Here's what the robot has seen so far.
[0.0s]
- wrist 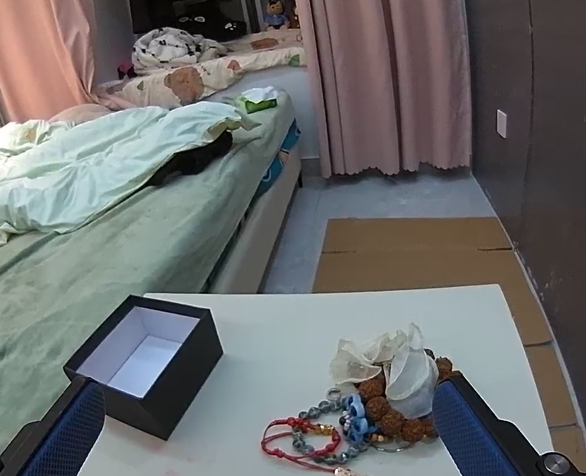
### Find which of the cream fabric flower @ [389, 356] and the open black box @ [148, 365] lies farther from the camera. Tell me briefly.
Probably the open black box.

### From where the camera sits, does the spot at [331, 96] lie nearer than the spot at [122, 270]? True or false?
False

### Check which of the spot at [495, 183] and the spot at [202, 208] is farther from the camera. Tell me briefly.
The more distant is the spot at [495, 183].

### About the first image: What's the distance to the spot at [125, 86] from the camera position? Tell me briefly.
Close to 187cm.

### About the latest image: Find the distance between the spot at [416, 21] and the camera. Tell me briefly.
Depth: 138cm.

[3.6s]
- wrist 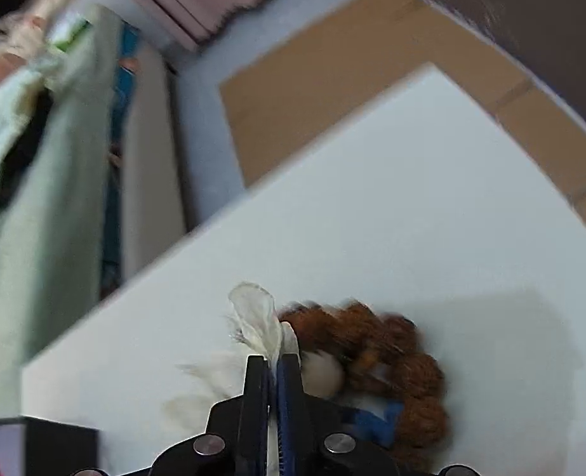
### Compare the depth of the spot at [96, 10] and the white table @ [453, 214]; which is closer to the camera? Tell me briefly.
The white table @ [453, 214], it seems.

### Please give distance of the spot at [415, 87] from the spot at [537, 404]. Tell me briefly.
Close to 17cm.

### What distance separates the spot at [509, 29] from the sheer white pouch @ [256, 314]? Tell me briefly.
I'd say 81cm.

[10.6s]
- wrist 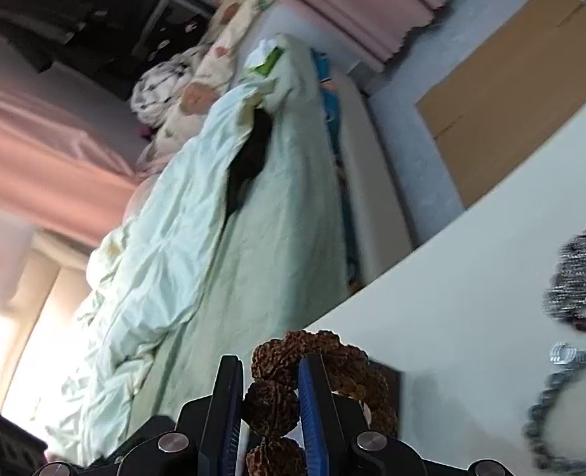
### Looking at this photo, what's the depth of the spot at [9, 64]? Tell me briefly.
Roughly 179cm from the viewpoint.

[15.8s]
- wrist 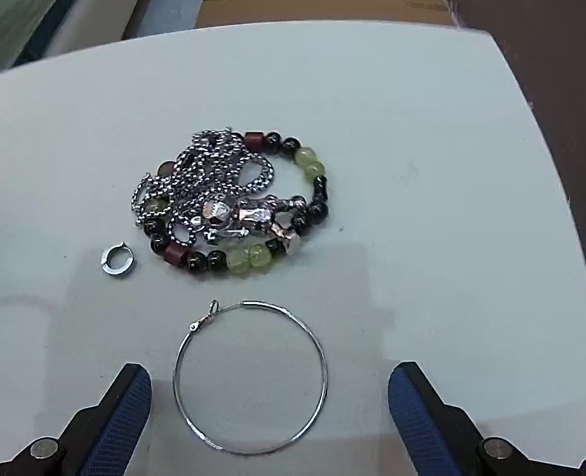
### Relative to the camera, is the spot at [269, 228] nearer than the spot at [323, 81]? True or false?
True

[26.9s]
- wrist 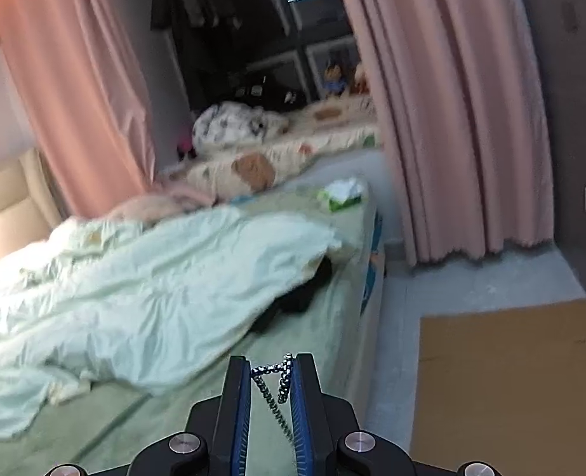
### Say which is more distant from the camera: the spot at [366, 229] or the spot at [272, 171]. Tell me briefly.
The spot at [272, 171].

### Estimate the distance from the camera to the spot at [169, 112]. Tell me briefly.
Depth: 226cm.

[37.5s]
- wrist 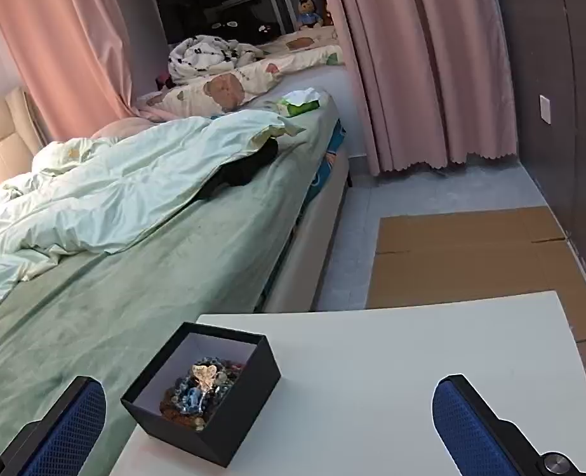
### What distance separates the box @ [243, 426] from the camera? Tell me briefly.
About 32cm from the camera.

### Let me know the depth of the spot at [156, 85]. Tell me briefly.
About 223cm from the camera.

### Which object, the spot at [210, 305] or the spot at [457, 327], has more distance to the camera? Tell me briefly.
The farther one is the spot at [210, 305].

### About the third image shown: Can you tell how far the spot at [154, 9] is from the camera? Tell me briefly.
About 221cm from the camera.

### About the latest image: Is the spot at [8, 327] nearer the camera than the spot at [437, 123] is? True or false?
True

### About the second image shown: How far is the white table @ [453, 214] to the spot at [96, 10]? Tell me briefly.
roughly 141cm

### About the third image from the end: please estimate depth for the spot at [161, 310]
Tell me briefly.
The camera is 13cm from the spot at [161, 310].

